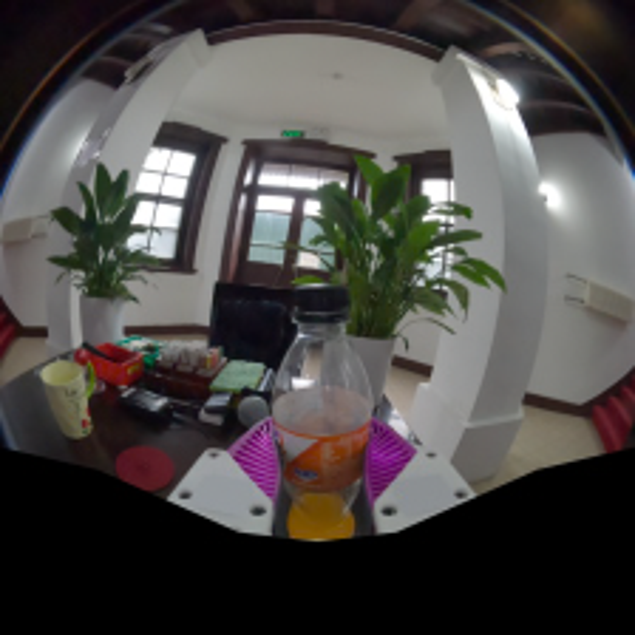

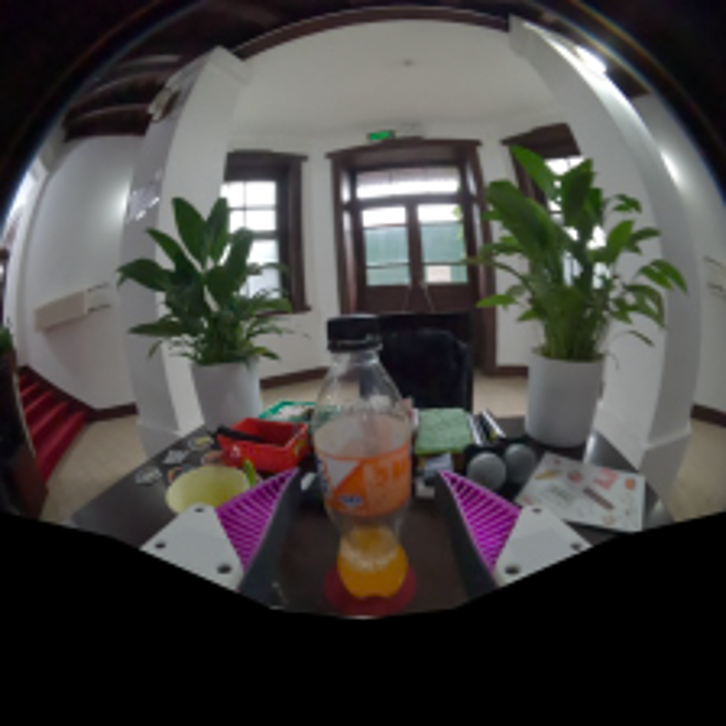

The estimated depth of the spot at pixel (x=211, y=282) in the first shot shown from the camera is 16.6 ft.
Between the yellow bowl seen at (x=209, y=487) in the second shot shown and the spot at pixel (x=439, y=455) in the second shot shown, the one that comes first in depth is the yellow bowl seen at (x=209, y=487) in the second shot shown.
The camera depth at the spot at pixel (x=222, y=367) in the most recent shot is 1.8 ft.
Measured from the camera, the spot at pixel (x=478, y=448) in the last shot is 1.2 ft away.
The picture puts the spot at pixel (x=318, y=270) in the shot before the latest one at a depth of 18.0 ft.
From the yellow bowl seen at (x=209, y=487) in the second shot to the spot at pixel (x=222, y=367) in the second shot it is 1.1 ft.
